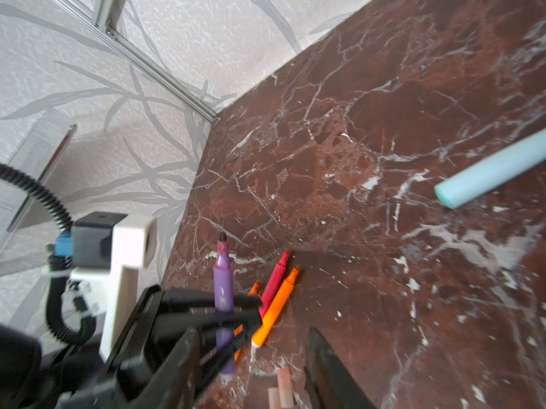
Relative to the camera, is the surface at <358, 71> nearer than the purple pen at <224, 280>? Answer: No.
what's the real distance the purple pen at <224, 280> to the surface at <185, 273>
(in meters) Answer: Measured in 3D, the distance from the purple pen at <224, 280> to the surface at <185, 273> is 0.423 m.
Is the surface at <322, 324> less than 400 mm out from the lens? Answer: Yes.
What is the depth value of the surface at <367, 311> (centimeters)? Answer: The z-distance from the camera to the surface at <367, 311> is 26.0 cm.
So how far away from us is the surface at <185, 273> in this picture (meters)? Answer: The distance between the lens and the surface at <185, 273> is 0.541 m.
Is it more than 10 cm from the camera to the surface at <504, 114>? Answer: Yes.
